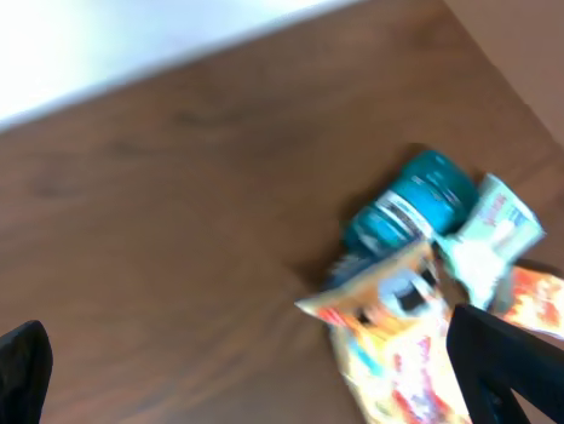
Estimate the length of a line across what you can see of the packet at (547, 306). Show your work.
Real span: about 5.5 cm
Edge pixels: (540, 331), (556, 278)
Apparent span = sqrt((556 - 540)^2 + (331 - 278)^2) = 55 px
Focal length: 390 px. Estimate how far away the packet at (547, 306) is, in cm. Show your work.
Depth = focal length * real span / apparent span = 390 * 5.5 / 55 = 39.0 cm
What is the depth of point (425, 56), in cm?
49.8
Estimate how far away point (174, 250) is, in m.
0.41
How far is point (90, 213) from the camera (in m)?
0.42
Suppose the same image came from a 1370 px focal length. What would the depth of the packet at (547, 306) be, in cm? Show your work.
Depth = focal length * real span / apparent span = 1370 * 5.5 / 55 = 137.0 cm
